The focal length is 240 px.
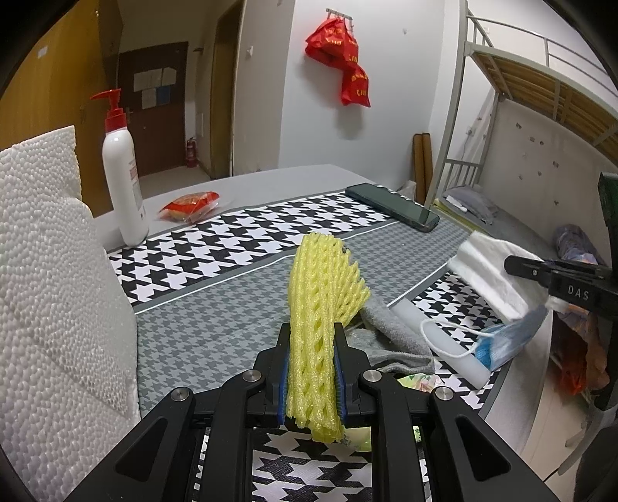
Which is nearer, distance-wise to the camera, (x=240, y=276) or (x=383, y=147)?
(x=240, y=276)

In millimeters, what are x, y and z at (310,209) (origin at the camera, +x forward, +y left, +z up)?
(344, 1, 88)

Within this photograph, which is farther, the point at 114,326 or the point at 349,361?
the point at 114,326

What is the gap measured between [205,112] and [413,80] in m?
2.31

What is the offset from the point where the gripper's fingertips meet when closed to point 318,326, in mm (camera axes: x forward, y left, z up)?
(-29, -4, 10)

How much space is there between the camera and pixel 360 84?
43.19 inches

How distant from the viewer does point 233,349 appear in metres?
0.16

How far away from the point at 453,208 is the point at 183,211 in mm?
1392

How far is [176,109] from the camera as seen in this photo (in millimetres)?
2452

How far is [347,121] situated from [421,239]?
1.38m

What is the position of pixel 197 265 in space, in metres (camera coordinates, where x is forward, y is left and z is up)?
(0.227, 0.118, 0.004)

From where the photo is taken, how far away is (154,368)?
0.13 metres

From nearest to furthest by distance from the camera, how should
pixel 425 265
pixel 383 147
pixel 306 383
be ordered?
pixel 306 383
pixel 425 265
pixel 383 147

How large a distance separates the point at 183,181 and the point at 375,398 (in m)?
3.13

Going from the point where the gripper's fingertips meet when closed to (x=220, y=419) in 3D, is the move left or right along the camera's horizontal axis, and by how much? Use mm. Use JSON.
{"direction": "left", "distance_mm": 26}

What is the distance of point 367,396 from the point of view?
0.07 m

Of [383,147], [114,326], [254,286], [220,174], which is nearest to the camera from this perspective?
[114,326]

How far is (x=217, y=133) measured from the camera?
2.16m

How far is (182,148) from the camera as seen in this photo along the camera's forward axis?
289.3 centimetres

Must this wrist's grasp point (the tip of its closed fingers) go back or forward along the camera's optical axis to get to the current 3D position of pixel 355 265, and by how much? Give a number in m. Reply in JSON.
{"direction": "forward", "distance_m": 0.020}

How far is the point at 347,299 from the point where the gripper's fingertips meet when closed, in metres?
0.03

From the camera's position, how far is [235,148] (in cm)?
173.6

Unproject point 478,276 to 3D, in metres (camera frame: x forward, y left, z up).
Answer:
(0.201, -0.172, -0.008)

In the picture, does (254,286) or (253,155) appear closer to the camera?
(254,286)

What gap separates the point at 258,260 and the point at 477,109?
2.37 m

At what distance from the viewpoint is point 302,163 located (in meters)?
1.35

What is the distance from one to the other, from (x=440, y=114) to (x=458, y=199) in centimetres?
119.0
